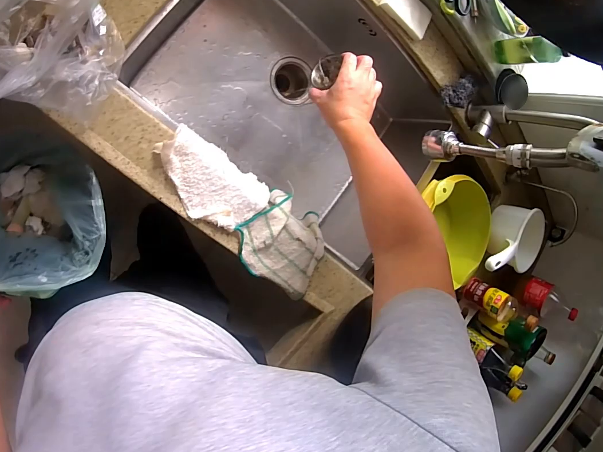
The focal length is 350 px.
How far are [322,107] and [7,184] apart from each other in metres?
0.586

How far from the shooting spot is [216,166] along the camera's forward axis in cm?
49.1

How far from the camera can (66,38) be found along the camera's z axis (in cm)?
29.8

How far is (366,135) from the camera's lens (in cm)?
49.7

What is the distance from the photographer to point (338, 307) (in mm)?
660

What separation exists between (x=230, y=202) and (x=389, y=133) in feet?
3.204

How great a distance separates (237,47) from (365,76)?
0.306m

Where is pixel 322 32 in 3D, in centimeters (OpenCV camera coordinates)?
(8.6, -56.1, 92.5)

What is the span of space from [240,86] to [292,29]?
0.591 ft

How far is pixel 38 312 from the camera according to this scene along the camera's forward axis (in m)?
0.426

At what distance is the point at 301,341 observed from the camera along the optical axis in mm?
645

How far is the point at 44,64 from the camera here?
0.293 m

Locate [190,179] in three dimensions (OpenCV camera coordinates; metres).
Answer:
(-0.156, -0.064, 0.474)

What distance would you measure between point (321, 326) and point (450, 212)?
0.364m

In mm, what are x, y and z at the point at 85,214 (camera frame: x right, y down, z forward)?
(-313, -12, 446)

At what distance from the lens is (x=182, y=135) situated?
17.81 inches

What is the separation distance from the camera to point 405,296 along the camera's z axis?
33.3 centimetres

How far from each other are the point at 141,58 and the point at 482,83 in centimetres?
72.3
